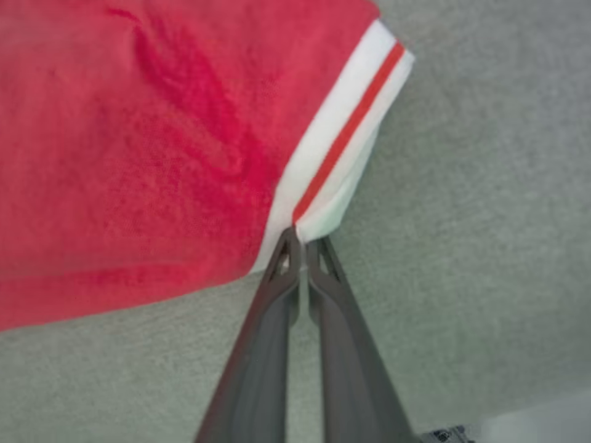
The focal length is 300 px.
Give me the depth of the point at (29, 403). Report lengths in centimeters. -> 14.2 cm.
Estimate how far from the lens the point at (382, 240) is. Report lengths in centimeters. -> 11.9 cm.
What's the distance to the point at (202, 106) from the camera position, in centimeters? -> 10.6 cm.
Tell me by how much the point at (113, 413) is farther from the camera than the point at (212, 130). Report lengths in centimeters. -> 2.7 cm.
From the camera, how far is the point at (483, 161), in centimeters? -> 10.0 cm.
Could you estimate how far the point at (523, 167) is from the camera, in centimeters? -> 9.5 cm.
